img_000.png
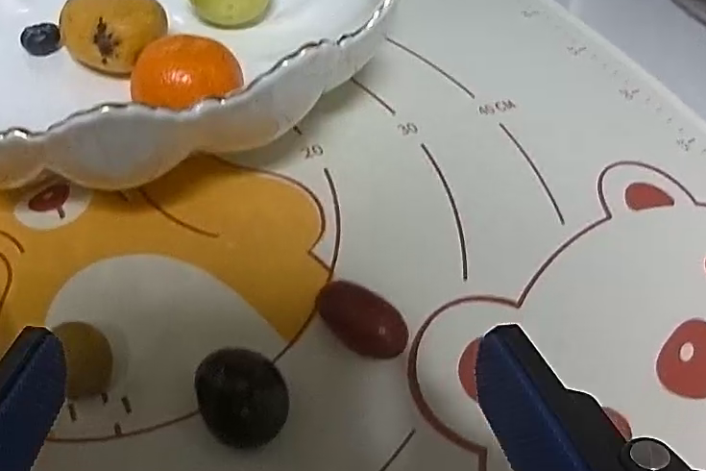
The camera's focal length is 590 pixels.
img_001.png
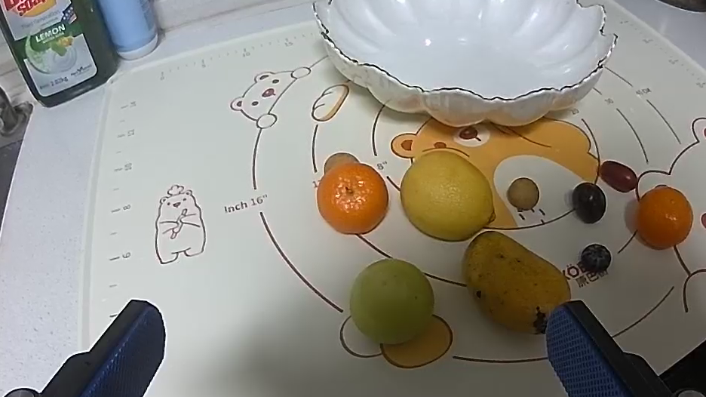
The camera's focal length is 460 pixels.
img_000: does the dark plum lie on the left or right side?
left
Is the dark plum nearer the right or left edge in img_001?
right
